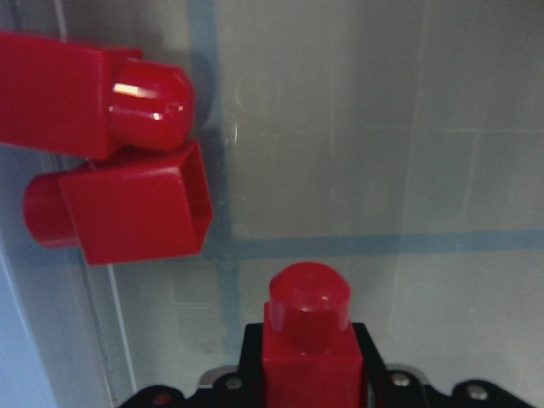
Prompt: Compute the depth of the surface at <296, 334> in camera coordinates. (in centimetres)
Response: Its depth is about 12.2 centimetres.

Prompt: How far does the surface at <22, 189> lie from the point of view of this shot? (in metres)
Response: The camera is 0.141 metres from the surface at <22, 189>.

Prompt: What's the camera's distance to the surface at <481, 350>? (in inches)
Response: It's about 7.7 inches away.

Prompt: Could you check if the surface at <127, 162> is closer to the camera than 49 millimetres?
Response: nope

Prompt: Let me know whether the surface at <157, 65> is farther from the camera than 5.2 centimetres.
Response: yep

